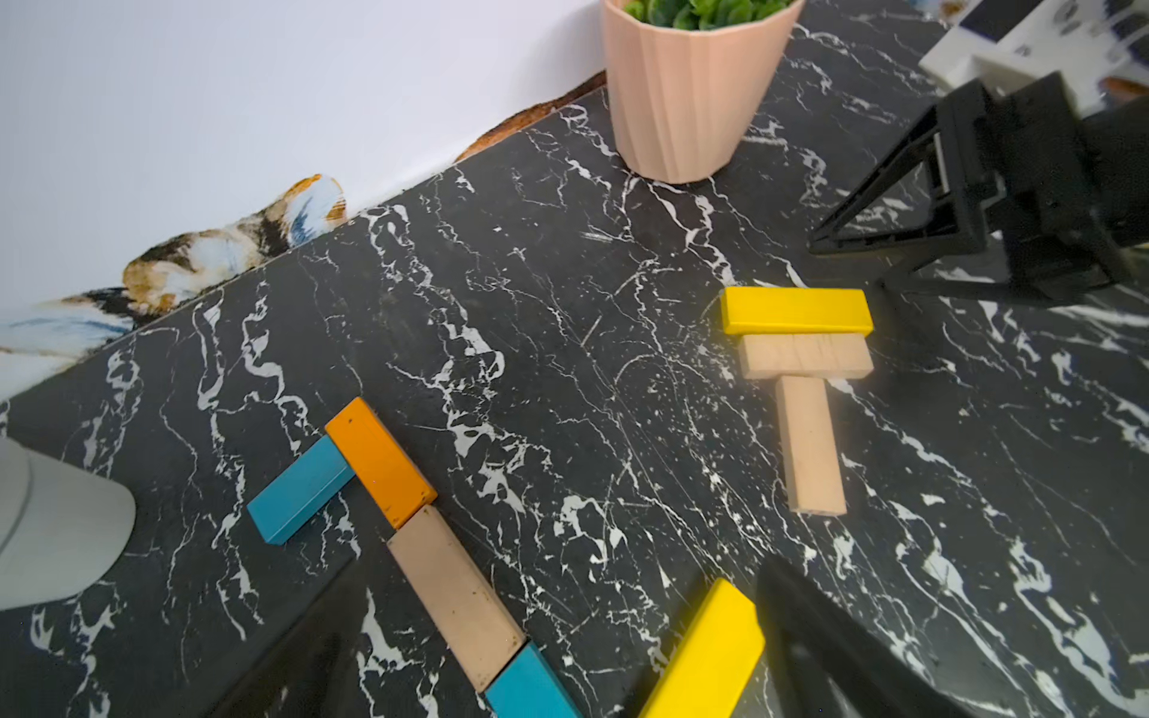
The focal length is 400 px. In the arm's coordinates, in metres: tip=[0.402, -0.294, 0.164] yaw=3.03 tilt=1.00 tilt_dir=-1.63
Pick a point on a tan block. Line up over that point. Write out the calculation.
Tan block: pixel (473, 619)
Spot straight below the gripper: (583, 589)
Gap right in the image ~ -0.058 m
Gap up in the image ~ -0.013 m
Image right, in the arm's axes = (cos(yaw), sin(yaw)) = (cos(3.03), sin(3.03)) = (-0.994, 0.111)
Image up, in the arm's axes = (-sin(yaw), cos(yaw)) = (-0.111, -0.994)
Move = gap right * image right + gap up * image up = -0.058 * (-0.994, 0.111) + (-0.013) * (-0.111, -0.994) = (0.059, 0.006) m
Target = tip + move = (0.402, -0.294) + (0.059, 0.006) = (0.461, -0.288) m
Length of the move = sqrt(0.059**2 + 0.006**2) = 0.059 m
Lined up before the move (within 0.02 m)? 0.059 >= 0.02, so no
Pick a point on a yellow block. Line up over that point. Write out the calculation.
Yellow block: pixel (708, 674)
Spot straight below the gripper: (583, 589)
Gap right in the image ~ 0.059 m
Gap up in the image ~ -0.034 m
Image right, in the arm's axes = (cos(yaw), sin(yaw)) = (cos(3.03), sin(3.03)) = (-0.994, 0.111)
Image up, in the arm's axes = (-sin(yaw), cos(yaw)) = (-0.111, -0.994)
Move = gap right * image right + gap up * image up = 0.059 * (-0.994, 0.111) + (-0.034) * (-0.111, -0.994) = (-0.055, 0.040) m
Target = tip + move = (0.402, -0.294) + (-0.055, 0.040) = (0.347, -0.254) m
Length of the move = sqrt((-0.055)**2 + 0.040**2) = 0.068 m
Lined up before the move (within 0.02 m)? 0.068 >= 0.02, so no
